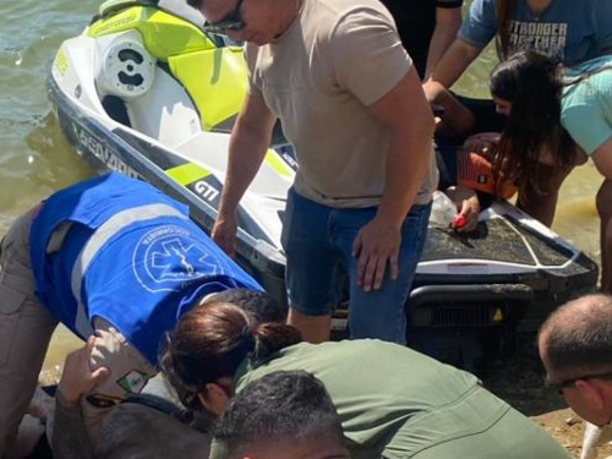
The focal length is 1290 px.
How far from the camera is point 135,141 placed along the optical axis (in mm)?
6875

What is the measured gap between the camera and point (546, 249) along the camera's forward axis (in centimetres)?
580

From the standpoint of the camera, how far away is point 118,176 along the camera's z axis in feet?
14.9

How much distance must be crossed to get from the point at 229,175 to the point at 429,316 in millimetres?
1098

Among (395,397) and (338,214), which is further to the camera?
(338,214)

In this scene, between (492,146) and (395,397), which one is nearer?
(395,397)

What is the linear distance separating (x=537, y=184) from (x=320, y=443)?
3.39m

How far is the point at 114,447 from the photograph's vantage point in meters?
4.35

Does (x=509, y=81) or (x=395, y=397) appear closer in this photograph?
(x=395, y=397)

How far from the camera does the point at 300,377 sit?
9.78ft

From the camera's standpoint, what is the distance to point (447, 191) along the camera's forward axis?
6142 millimetres

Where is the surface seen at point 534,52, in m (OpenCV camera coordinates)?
(0.95, -0.74, 5.58)

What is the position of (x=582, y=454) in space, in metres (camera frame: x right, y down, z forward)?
(0.96, 0.79, 4.61)

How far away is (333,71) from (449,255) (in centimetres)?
161

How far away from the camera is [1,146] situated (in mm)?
8269

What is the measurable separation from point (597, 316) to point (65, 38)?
7136 millimetres

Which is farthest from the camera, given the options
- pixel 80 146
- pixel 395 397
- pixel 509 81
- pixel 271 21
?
pixel 80 146

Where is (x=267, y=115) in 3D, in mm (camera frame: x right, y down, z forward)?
(-148, -433, 4943)

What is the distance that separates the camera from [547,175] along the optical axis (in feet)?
19.8

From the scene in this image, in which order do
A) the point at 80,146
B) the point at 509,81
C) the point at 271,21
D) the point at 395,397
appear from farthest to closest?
1. the point at 80,146
2. the point at 509,81
3. the point at 271,21
4. the point at 395,397

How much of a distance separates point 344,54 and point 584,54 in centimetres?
225

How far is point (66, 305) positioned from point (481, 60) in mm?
6385

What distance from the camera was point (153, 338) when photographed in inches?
150
